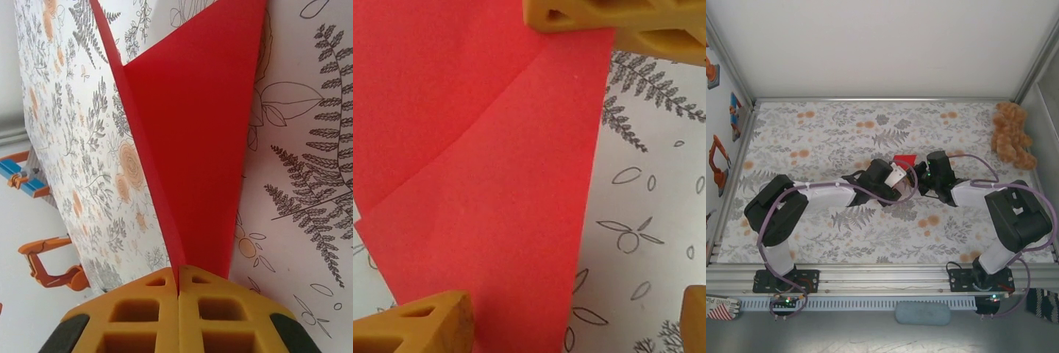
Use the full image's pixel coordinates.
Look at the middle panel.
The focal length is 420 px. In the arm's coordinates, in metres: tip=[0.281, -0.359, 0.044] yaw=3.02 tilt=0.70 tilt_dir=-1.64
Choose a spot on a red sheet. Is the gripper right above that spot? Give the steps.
Red sheet: pixel (446, 90)
Spot straight below the gripper: (577, 308)
Offset right in the image ≈ -0.033 m
Offset up in the image ≈ 0.053 m
Image right, in the arm's axes = (cos(yaw), sin(yaw)) = (cos(3.02), sin(3.02)) = (-0.993, 0.121)
Image up, in the arm's axes = (-sin(yaw), cos(yaw)) = (-0.121, -0.993)
Move = offset right × image right + offset up × image up = -0.033 × (-0.993, 0.121) + 0.053 × (-0.121, -0.993) = (0.026, -0.057) m
Goal = tip + move = (0.281, -0.359) + (0.026, -0.057) = (0.307, -0.416) m
Length of the move = √(0.026² + (-0.057)²) = 0.063 m
Lined up (within 0.02 m)? 0.063 ≥ 0.02, so no
